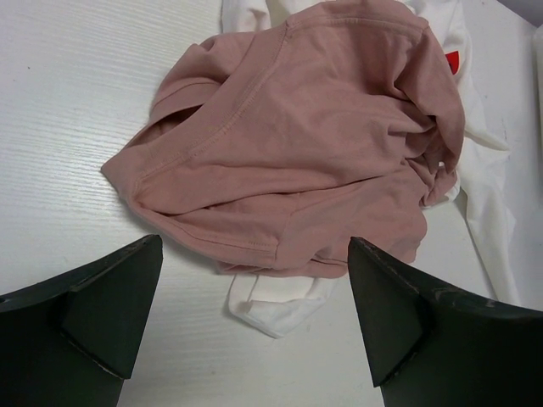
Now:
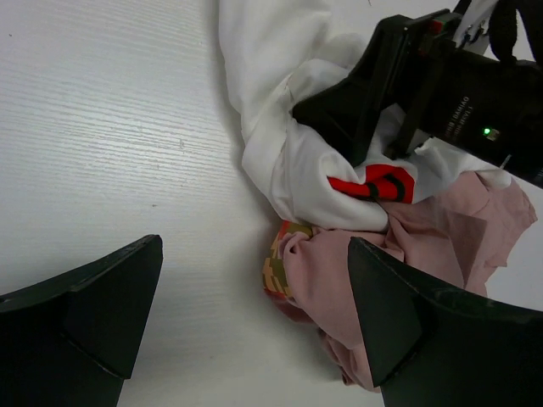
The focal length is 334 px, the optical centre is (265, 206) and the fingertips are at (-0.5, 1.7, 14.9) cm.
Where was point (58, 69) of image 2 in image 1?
[72, 97]
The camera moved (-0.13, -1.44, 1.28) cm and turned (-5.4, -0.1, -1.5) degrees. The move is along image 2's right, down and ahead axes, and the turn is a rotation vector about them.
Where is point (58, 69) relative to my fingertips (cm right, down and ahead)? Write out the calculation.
In image 1: (72, 97)
Lens distortion: small
With the camera's turn undone = (72, 97) rotated by (5.4, 0.1, 1.5) degrees = (69, 56)
Shift in y = 56 - 69 = -13 px
Pixels from centre = 56 - 206 = -150 px
Depth = (focal length · move down - pixels from centre · move ahead) / shift = (334 · (-1.44) - (-150) · 1.28) / (-13) = (-480.96 - (-192)) / (-13) = -288.96 / (-13) = 22.2 cm
Right of the camera ≈ -13.9 cm
Down from the camera ≈ -9.2 cm
From the fingertips = (right, down, depth) - fingertips = (-13.9, -9.2, 22.2) - (-0.5, 1.7, 14.9) = (-13.4, -10.9, 7.3) cm
Between the fingers? no
